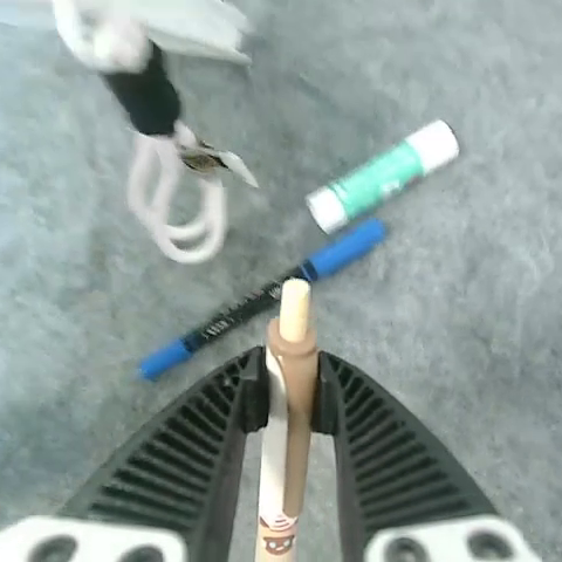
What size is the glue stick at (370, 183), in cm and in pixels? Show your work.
Physical size ≈ 8.4 cm
Edges: (314, 217), (453, 135)
Size in pixels = sqrt((453 - 314)^2 + (217 - 135)^2) = 161 px
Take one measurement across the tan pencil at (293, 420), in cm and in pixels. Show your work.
Physical size ≈ 1.0 cm
Edges: (268, 419), (310, 422)
Size in pixels = sqrt((310 - 268)^2 + (422 - 419)^2) = 42 px
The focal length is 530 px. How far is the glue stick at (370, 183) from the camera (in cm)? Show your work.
Distance = focal length * physical size / size in pixels = 530 * 8.4 / 161 = 27.7 cm
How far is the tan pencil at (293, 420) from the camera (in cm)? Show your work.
Distance = focal length * physical size / size in pixels = 530 * 1.0 / 42 = 12.6 cm
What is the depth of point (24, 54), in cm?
32.7
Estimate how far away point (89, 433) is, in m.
0.259
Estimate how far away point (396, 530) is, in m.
0.080
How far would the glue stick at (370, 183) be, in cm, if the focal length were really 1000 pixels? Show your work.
Distance = focal length * physical size / size in pixels = 1000 * 8.4 / 161 = 52.2 cm
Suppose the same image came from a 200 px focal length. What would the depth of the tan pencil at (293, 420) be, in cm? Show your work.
Distance = focal length * physical size / size in pixels = 200 * 1.0 / 42 = 4.8 cm
